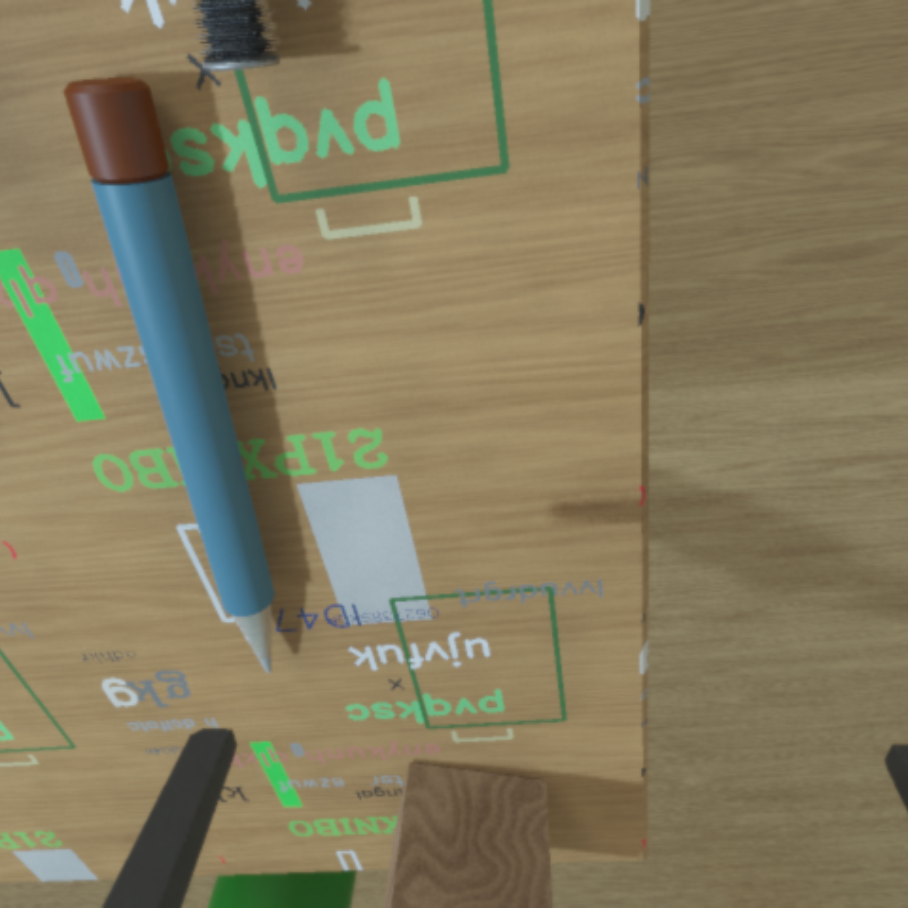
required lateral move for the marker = Left.
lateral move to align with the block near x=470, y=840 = Left 0.7 inches.
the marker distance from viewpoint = 5.0 inches.
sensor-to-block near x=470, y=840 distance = 8.1 inches.
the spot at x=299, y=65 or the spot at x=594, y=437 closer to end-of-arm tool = The spot at x=594, y=437.
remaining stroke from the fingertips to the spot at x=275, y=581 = 2.4 inches.
